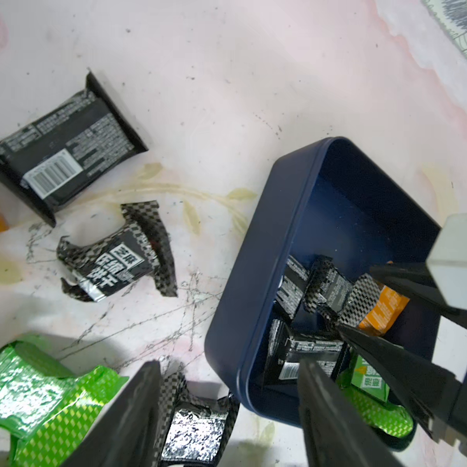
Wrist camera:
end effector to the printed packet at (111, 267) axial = 6.5 cm
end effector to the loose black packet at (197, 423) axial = 4.0 cm
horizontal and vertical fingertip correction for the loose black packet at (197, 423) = left by 2.2 cm, then down by 10.5 cm
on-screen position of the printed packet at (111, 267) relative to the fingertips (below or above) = above
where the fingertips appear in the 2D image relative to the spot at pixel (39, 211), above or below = below
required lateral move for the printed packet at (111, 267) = left
